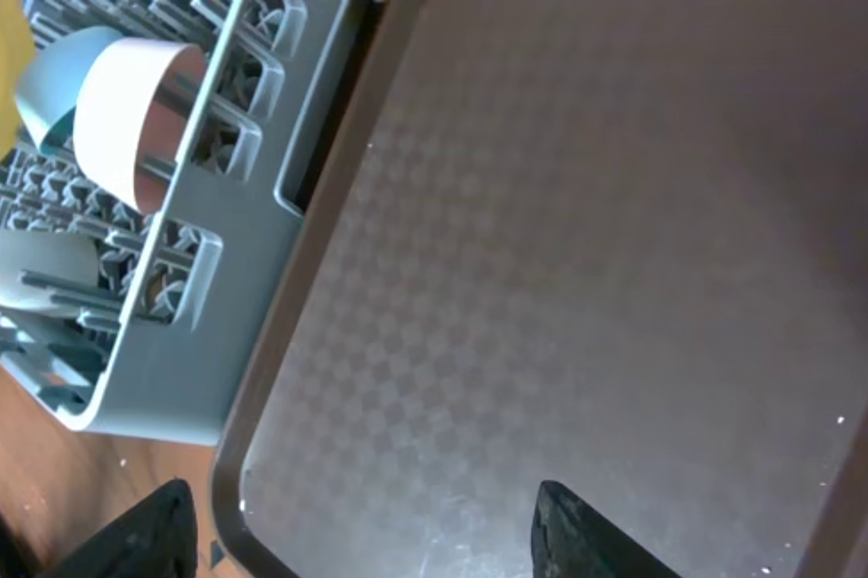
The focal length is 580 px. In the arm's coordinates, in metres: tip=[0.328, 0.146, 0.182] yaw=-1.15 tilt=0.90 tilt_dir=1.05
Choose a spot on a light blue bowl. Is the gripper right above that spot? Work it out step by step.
Light blue bowl: at (54, 74)
Spot straight below the gripper: (623, 495)
Error right in the image ≈ -0.328 m
Error up in the image ≈ 0.285 m
Image right, in the arm's axes = (cos(yaw), sin(yaw)) = (cos(-1.15), sin(-1.15)) = (0.408, -0.913)
Image up, in the arm's axes = (-sin(yaw), cos(yaw)) = (0.913, 0.408)
Move = error right * image right + error up * image up = -0.328 * (0.408, -0.913) + 0.285 * (0.913, 0.408) = (0.126, 0.416) m
New position = tip + move = (0.328, 0.146) + (0.126, 0.416) = (0.454, 0.562) m
Distance to move = sqrt(0.126^2 + 0.416^2) = 0.435 m
Lined up (within 0.02 m)? 0.435 >= 0.02, so no
